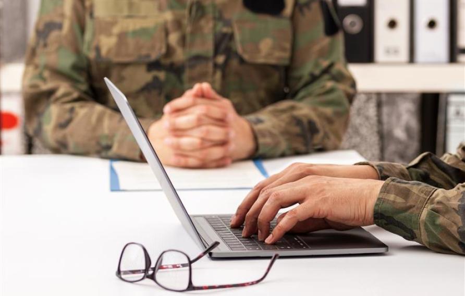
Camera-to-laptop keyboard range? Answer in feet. 4.3 feet
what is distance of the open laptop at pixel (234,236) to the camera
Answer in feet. 4.3 feet
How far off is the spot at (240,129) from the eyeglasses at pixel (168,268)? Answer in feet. 2.6 feet
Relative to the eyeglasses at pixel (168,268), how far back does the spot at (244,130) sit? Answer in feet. 2.5 feet
